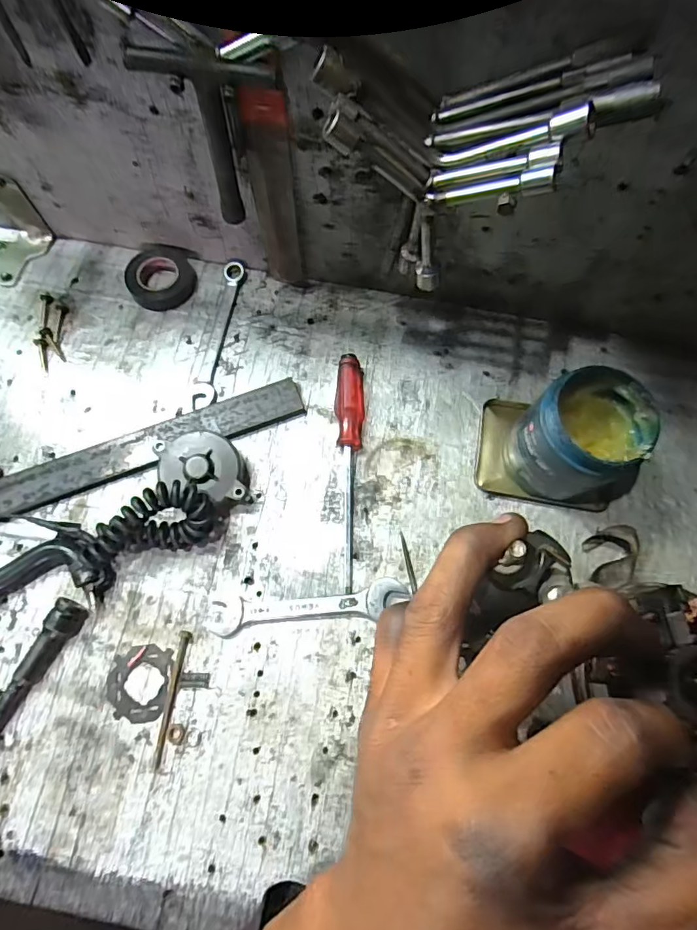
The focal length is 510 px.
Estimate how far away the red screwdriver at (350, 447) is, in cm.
47.8
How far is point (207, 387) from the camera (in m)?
0.521
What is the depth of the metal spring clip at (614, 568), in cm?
45.2
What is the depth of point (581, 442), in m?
0.397
